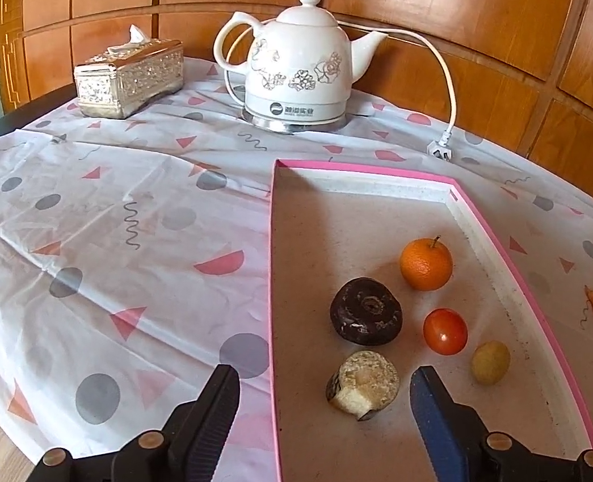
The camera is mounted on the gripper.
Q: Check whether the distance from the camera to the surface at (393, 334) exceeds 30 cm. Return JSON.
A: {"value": false}
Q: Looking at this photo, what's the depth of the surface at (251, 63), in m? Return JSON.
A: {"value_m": 0.43}
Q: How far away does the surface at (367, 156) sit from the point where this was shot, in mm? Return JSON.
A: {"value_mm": 379}
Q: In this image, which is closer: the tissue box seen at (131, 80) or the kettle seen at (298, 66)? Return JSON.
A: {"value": "kettle"}
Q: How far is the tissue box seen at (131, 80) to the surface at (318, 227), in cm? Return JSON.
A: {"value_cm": 40}
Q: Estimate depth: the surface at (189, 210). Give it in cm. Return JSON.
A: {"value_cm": 30}
